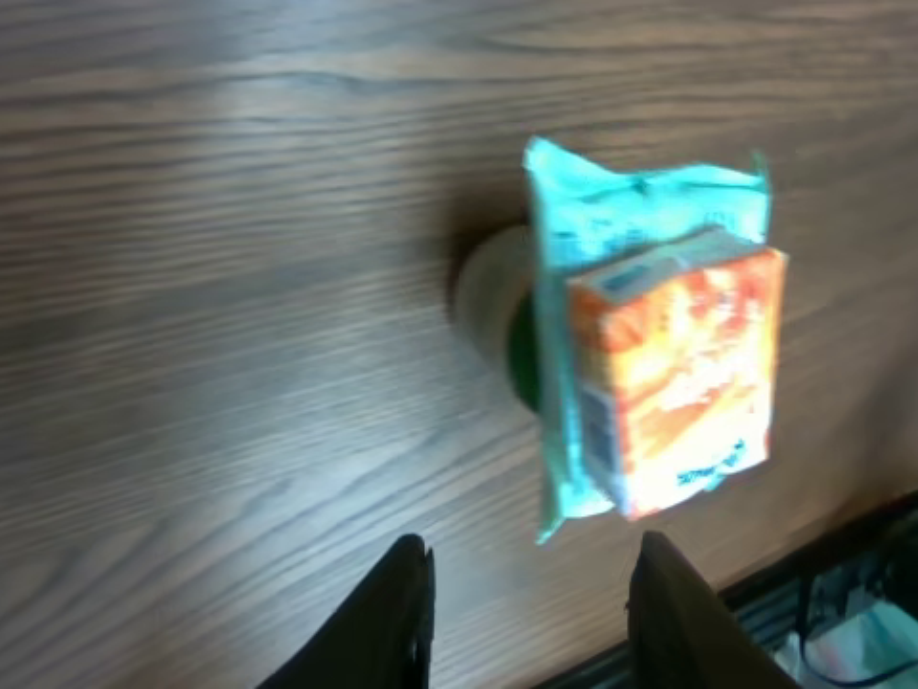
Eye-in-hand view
As the gripper's camera sees it, which way, up or down, to aim at the orange tissue packet at (676, 307)?
Answer: up
Distance of the orange tissue packet at (676, 307) from the lens?
Answer: 156 mm
vertical gripper-frame offset to the pale green crinkled plastic packet at (607, 213)?
Answer: up: 31 mm
Side of the orange tissue packet at (676, 307) with respect to the end effector: left or right?
Answer: right
Tell me whether the pale green crinkled plastic packet at (607, 213) is left or right of the end effector.
Answer: right
After going 70 mm forward, am I still short of the pale green crinkled plastic packet at (607, 213)?
Answer: yes
